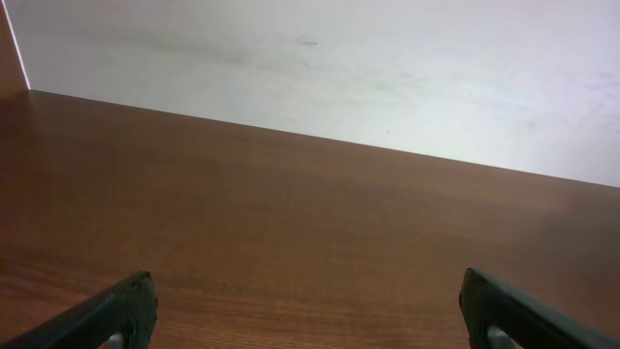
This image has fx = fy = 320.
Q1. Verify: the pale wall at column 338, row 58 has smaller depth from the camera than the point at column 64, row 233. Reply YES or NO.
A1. NO

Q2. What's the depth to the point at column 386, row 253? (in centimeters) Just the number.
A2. 37.1

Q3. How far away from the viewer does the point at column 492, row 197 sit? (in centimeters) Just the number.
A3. 53.4

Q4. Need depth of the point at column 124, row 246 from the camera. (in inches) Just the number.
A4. 12.5

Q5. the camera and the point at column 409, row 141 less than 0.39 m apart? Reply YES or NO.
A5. NO

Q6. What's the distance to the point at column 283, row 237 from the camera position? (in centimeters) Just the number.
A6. 36.8

